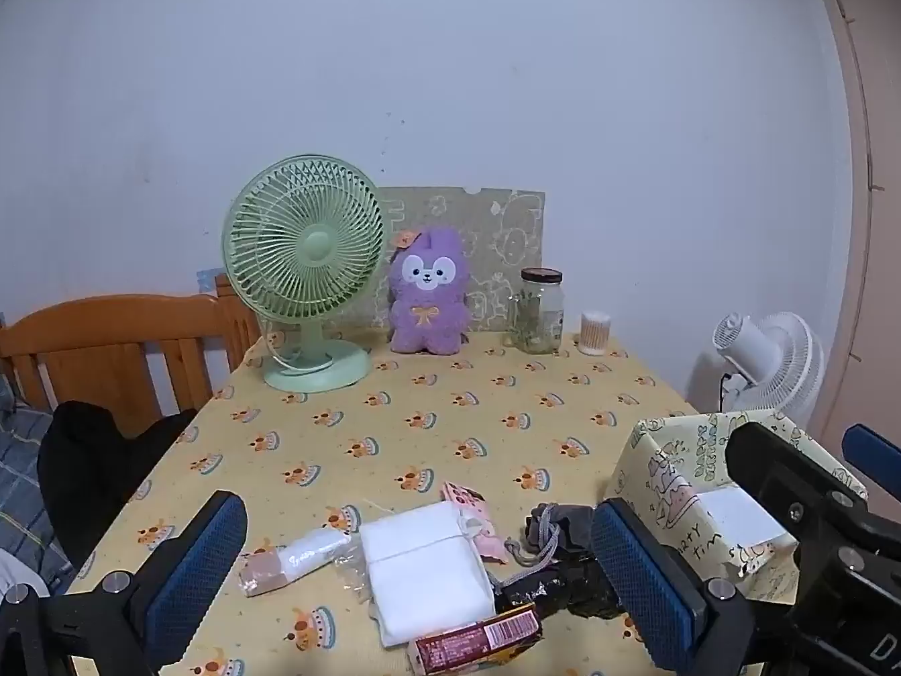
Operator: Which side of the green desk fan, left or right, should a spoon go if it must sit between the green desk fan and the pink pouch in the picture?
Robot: right
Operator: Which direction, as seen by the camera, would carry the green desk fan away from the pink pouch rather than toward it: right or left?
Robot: left
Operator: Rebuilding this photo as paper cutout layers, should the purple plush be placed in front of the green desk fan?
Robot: no
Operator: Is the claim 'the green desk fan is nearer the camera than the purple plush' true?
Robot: yes
